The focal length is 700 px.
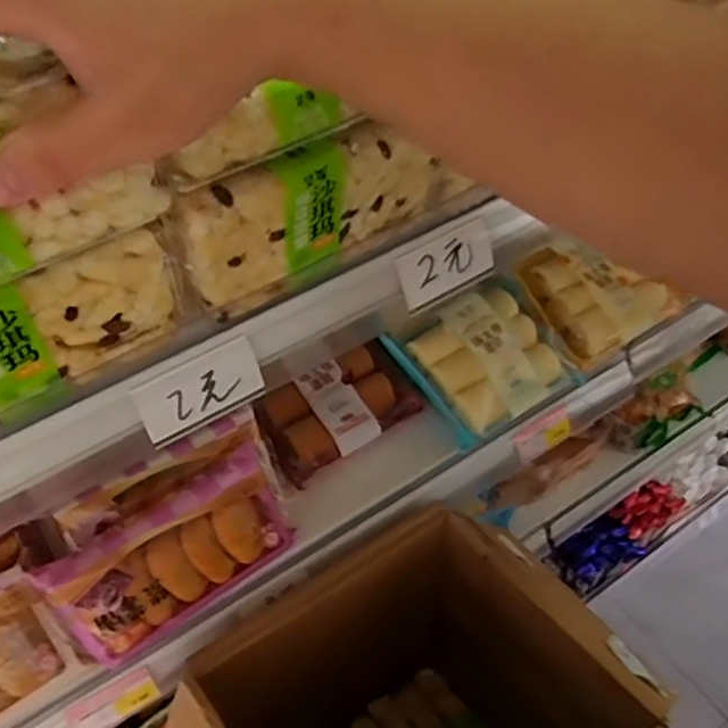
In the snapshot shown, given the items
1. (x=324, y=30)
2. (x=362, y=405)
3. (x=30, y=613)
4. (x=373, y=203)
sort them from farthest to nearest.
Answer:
(x=362, y=405) → (x=30, y=613) → (x=373, y=203) → (x=324, y=30)

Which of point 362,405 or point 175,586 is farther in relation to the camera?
point 362,405

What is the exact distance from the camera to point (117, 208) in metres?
0.289

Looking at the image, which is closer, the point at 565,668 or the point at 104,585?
the point at 104,585

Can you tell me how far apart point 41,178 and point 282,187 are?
115 mm

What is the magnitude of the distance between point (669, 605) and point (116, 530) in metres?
1.700

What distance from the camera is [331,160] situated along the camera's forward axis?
13.40 inches

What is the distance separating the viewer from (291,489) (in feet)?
2.083

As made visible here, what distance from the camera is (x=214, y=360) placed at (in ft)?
1.238

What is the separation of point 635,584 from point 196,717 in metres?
1.621

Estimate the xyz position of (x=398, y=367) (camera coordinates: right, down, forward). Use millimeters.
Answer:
(34, 5, 700)

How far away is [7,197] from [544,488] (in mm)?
911

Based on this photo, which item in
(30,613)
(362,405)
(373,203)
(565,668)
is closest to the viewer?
(373,203)

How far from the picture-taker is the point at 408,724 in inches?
30.58

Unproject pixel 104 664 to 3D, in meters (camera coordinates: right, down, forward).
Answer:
(-0.204, 0.236, 0.529)

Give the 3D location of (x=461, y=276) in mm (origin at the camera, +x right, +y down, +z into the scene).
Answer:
(61, -54, 448)

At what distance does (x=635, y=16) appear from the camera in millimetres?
250

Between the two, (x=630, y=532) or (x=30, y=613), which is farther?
(x=630, y=532)

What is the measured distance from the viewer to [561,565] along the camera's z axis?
136.5 cm

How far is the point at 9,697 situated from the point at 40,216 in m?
0.405

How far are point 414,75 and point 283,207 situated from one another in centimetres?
10.2

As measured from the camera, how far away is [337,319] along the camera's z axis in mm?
429

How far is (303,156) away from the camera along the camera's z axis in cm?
33.9
